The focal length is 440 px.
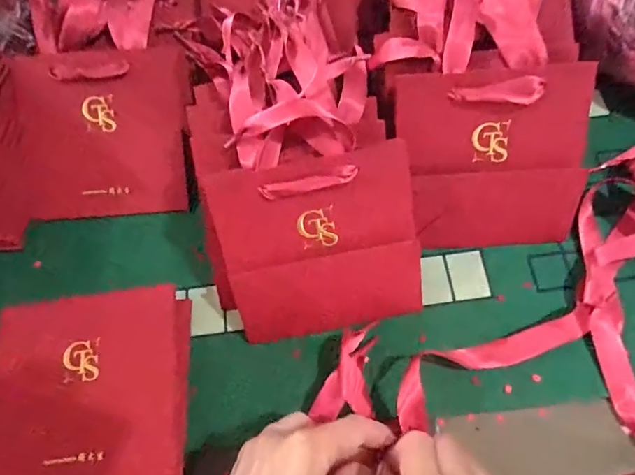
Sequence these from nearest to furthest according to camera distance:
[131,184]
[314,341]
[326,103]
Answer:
[326,103], [314,341], [131,184]

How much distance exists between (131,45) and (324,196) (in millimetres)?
220

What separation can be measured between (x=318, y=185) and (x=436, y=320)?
0.15m

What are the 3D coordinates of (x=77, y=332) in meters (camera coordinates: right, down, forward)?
(-0.185, 0.074, 0.342)

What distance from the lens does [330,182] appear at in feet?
0.98

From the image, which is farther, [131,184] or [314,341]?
[131,184]

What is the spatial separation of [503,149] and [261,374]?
0.25 meters

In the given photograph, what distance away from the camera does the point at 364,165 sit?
0.991ft

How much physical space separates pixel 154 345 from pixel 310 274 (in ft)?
0.43

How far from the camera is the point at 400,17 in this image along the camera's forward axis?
1.166ft

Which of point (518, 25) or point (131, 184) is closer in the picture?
point (518, 25)

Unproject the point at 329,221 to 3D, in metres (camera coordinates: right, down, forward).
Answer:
(0.008, -0.012, 0.316)

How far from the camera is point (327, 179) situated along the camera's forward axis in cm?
29.9

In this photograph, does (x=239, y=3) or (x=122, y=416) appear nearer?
(x=122, y=416)

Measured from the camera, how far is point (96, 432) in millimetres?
317

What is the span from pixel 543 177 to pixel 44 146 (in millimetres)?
406

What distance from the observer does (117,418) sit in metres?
0.32

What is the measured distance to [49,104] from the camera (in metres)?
0.37

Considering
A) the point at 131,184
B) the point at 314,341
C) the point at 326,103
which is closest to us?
the point at 326,103

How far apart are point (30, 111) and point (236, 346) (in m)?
0.26

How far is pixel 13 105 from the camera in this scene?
0.36m

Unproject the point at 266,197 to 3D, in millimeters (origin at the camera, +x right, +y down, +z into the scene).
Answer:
(-34, -27, 301)

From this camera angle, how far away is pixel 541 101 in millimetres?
320
